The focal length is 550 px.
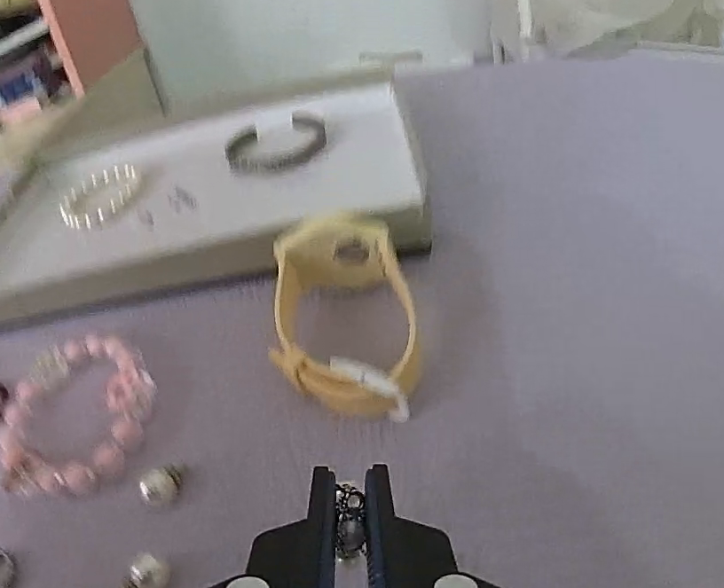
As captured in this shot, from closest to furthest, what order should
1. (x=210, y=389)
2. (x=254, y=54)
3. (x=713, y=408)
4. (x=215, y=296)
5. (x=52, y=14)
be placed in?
(x=713, y=408), (x=210, y=389), (x=215, y=296), (x=52, y=14), (x=254, y=54)

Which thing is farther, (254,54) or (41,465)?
(254,54)

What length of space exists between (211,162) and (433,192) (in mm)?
157

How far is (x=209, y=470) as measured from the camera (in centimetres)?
17.8

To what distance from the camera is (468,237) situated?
250 millimetres

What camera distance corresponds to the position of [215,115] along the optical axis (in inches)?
14.97

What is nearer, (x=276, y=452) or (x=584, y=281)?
(x=276, y=452)

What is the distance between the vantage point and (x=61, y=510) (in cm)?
17.2

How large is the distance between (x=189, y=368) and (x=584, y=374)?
6.07 inches

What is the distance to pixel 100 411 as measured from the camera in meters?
0.203

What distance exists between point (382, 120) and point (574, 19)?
1.092ft

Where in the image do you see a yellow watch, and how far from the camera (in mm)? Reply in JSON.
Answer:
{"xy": [351, 320], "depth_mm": 221}

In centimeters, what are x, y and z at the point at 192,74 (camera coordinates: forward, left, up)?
(87.5, 29.3, 39.0)

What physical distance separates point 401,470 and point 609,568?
0.073 metres

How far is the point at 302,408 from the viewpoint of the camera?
0.631ft

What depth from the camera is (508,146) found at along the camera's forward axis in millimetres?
308

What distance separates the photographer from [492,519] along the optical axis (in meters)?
0.150

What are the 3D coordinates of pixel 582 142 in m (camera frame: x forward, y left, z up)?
(0.303, -0.132, 0.093)
